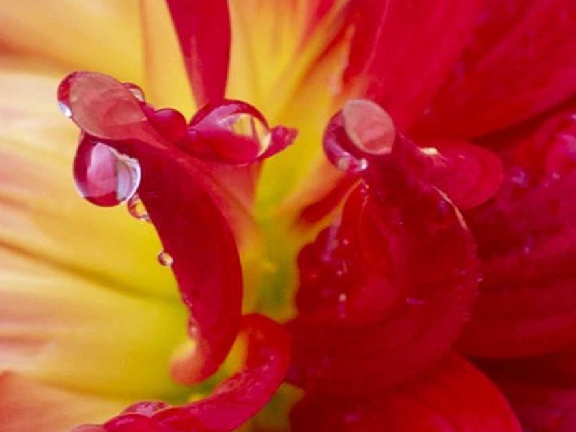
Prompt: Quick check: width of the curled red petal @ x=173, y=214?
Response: 0.004m

